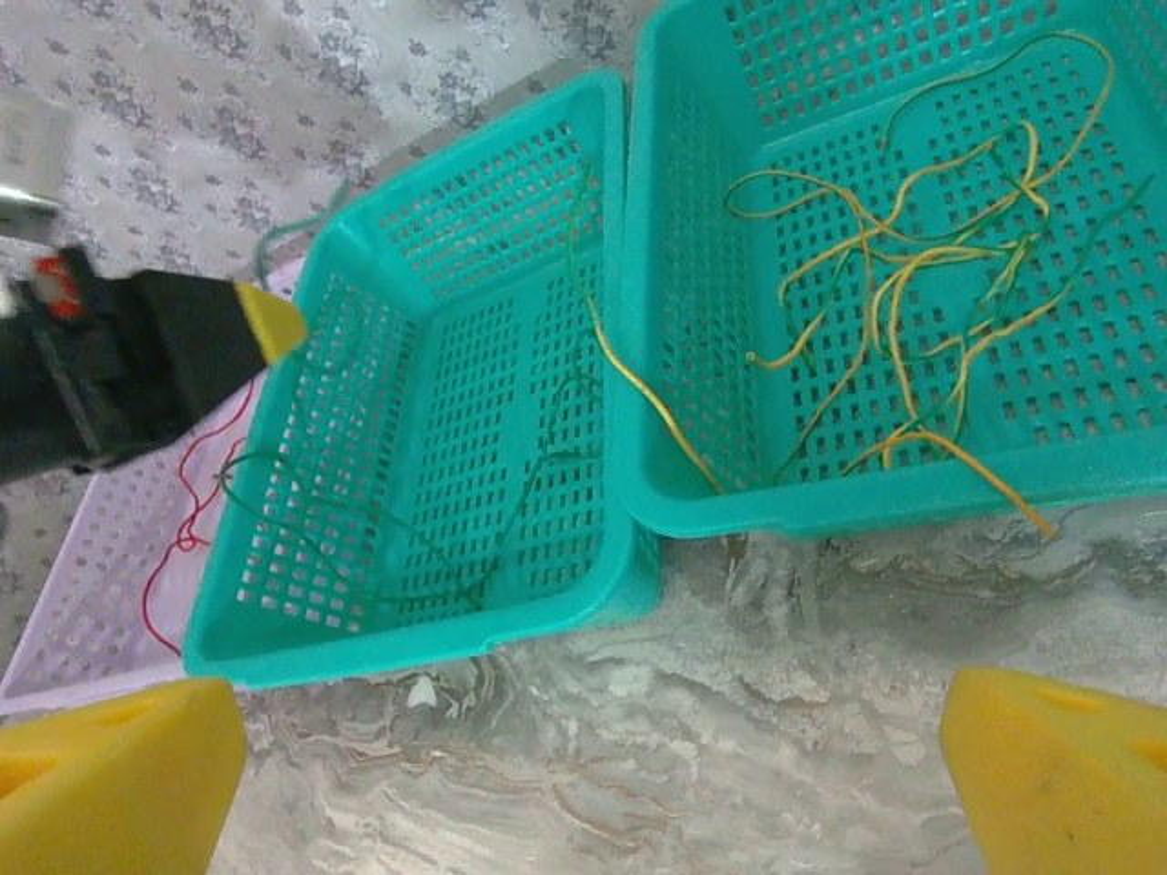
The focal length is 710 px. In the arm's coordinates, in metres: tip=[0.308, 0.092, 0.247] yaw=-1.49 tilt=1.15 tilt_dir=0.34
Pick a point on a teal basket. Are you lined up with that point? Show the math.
Teal basket: at (748, 82)
Going straight down, the gripper lands at: (923, 864)
Offset right in the image ~ 0.025 m, ignoring height (the point only appears left of the landing spot because of the viewpoint)
Offset up in the image ~ 0.412 m
Image right, in the arm's axes = (cos(yaw), sin(yaw)) = (cos(-1.49), sin(-1.49)) = (0.081, -0.997)
Image up, in the arm's axes = (-sin(yaw), cos(yaw)) = (0.997, 0.081)
Move = offset right * image right + offset up * image up = 0.025 * (0.081, -0.997) + 0.412 * (0.997, 0.081) = (0.413, 0.008) m
Goal = tip + move = (0.308, 0.092) + (0.413, 0.008) = (0.721, 0.100) m
Distance to move = sqrt(0.413**2 + 0.008**2) = 0.413 m
Lined up (within 0.02 m)? 0.413 >= 0.02, so no
